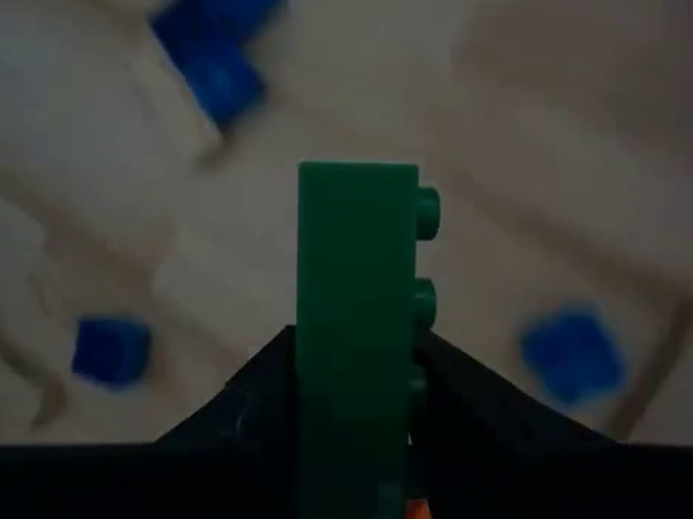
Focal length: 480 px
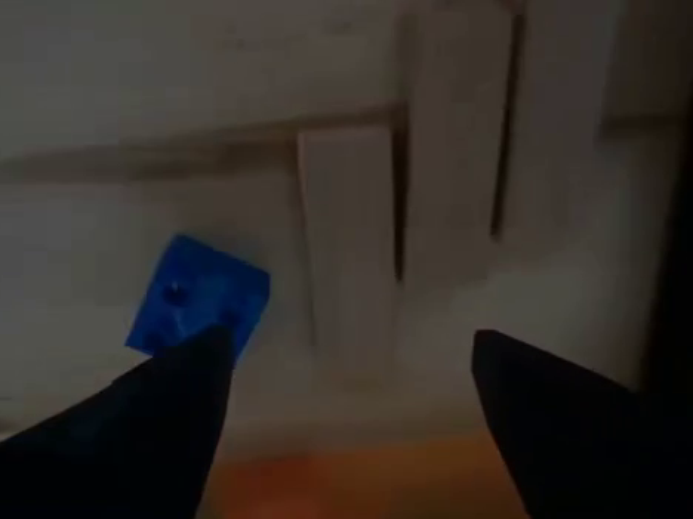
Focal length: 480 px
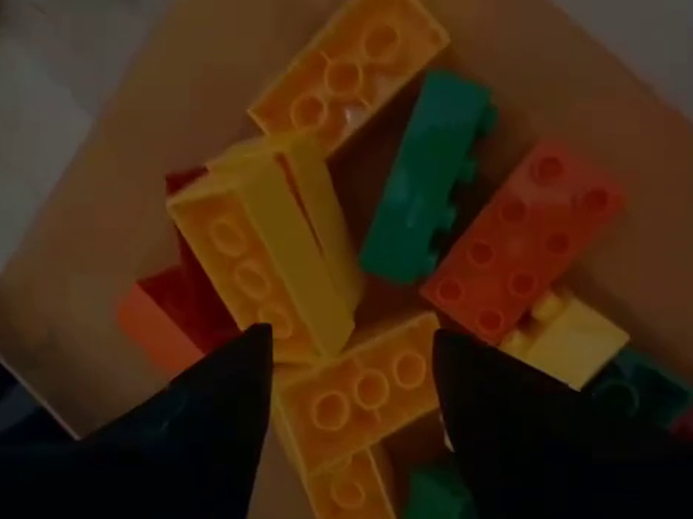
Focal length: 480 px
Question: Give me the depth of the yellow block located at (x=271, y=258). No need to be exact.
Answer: about 5 inches

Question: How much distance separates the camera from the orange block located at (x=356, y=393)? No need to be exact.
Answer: about 6 inches

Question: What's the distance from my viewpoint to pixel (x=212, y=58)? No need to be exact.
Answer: about 8 inches

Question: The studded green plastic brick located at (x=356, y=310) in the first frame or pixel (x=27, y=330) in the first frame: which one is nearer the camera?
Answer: the studded green plastic brick located at (x=356, y=310) in the first frame

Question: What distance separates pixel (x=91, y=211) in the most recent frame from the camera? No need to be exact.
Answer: about 9 inches

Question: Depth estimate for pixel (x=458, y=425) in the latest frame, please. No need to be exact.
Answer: about 4 inches

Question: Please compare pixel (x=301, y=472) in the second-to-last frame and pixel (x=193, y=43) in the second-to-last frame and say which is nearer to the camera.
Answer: pixel (x=193, y=43) in the second-to-last frame

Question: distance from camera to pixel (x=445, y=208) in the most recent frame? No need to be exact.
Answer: about 6 inches

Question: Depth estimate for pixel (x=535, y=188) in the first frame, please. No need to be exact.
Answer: about 9 inches

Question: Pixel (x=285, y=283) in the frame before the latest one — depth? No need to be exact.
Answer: about 6 inches

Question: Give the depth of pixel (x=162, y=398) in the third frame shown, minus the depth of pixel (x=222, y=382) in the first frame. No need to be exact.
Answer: -7 inches

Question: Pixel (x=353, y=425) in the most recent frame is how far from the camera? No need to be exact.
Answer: about 6 inches

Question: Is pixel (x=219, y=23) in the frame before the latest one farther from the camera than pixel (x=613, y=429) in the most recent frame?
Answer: yes

